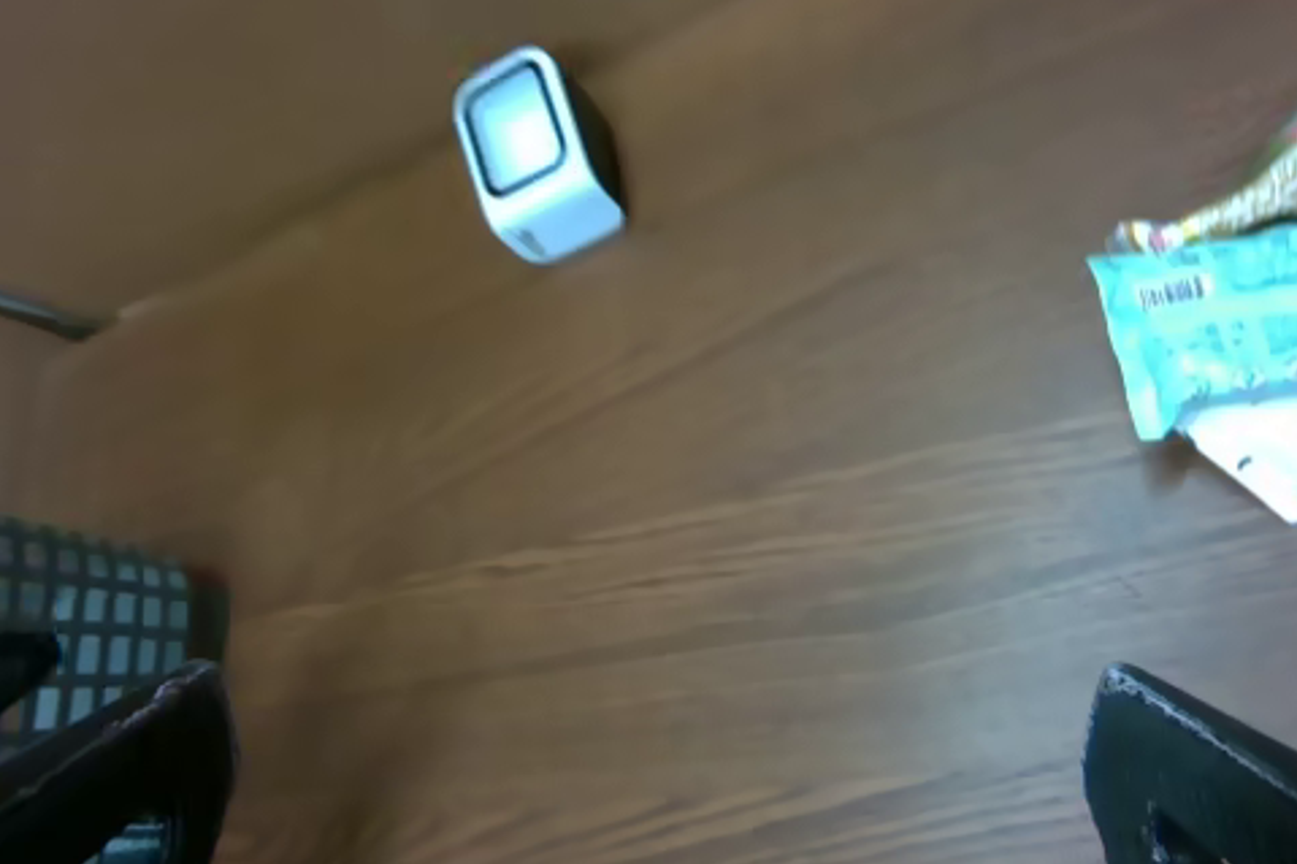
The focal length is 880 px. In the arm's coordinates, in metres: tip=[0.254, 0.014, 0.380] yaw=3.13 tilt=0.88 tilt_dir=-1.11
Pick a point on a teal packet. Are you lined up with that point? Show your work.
Teal packet: pixel (1292, 310)
Going straight down, the gripper lands at: (1053, 695)
Offset right in the picture ≈ 0.117 m
Offset up in the picture ≈ 0.151 m
Picture right, in the arm's axes = (cos(yaw), sin(yaw)) = (cos(3.13), sin(3.13)) = (-1.000, 0.012)
Picture up, in the arm's axes = (-sin(yaw), cos(yaw)) = (-0.012, -1.000)
Move = offset right * picture right + offset up * picture up = 0.117 * (-1.000, 0.012) + 0.151 * (-0.012, -1.000) = (-0.119, -0.150) m
Goal = tip + move = (0.254, 0.014) + (-0.119, -0.150) = (0.135, -0.136) m
Length of the move = sqrt((-0.119)^2 + (-0.150)^2) = 0.191 m
Lined up (within 0.02 m)? 0.191 >= 0.02, so no
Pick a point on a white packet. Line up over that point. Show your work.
White packet: pixel (1279, 442)
Going straight down, the gripper lands at: (1053, 695)
Offset right in the picture ≈ 0.106 m
Offset up in the picture ≈ 0.102 m
Picture right, in the arm's axes = (cos(yaw), sin(yaw)) = (cos(3.13), sin(3.13)) = (-1.000, 0.012)
Picture up, in the arm's axes = (-sin(yaw), cos(yaw)) = (-0.012, -1.000)
Move = offset right * picture right + offset up * picture up = 0.106 * (-1.000, 0.012) + 0.102 * (-0.012, -1.000) = (-0.107, -0.101) m
Goal = tip + move = (0.254, 0.014) + (-0.107, -0.101) = (0.147, -0.087) m
Length of the move = sqrt((-0.107)^2 + (-0.101)^2) = 0.147 m
Lined up before moving (within 0.02 m)? 0.147 >= 0.02, so no
